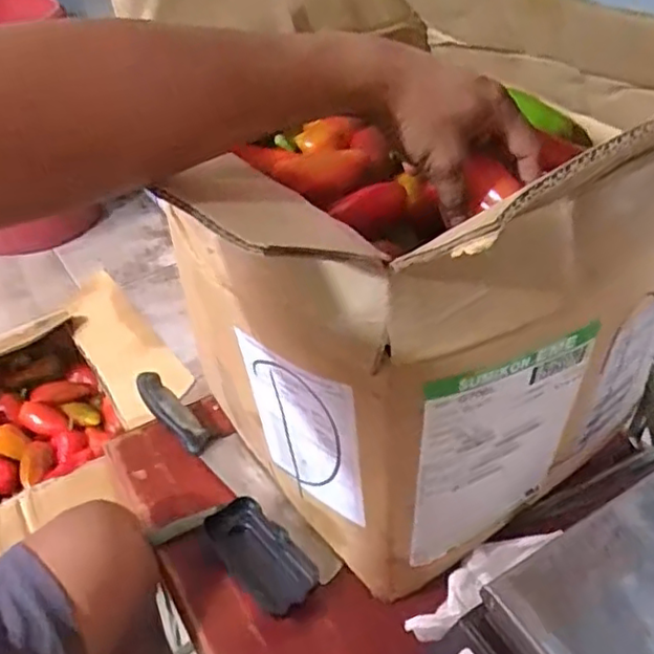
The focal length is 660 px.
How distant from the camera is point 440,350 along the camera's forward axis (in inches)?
14.70

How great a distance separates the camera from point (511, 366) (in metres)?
0.41

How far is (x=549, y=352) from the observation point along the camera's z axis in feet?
1.37

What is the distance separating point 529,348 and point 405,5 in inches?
15.34

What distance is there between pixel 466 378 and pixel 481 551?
223 mm

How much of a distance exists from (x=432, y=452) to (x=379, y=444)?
34 millimetres

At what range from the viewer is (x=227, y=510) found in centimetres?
58.9

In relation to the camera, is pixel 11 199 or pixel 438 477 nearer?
pixel 11 199

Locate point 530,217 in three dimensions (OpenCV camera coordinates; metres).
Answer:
(0.111, -0.060, 0.357)

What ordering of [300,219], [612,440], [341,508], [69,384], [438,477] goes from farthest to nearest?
1. [69,384]
2. [612,440]
3. [341,508]
4. [438,477]
5. [300,219]

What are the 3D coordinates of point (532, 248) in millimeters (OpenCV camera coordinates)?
(115, -44, 366)

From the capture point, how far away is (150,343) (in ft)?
3.08

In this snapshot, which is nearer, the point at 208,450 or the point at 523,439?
the point at 523,439

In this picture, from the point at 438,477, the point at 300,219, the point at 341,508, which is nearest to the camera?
the point at 300,219

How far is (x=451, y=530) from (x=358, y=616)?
0.374 ft

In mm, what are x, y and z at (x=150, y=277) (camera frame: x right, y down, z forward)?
(-459, -129, 1708)

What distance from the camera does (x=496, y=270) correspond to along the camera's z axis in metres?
0.36

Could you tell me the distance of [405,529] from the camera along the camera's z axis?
1.586 feet

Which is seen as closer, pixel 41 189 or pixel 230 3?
pixel 41 189

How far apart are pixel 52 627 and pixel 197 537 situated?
0.15 m

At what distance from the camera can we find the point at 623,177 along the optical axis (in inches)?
15.26

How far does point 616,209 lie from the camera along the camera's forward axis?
0.39 metres

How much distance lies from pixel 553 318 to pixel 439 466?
0.13 metres
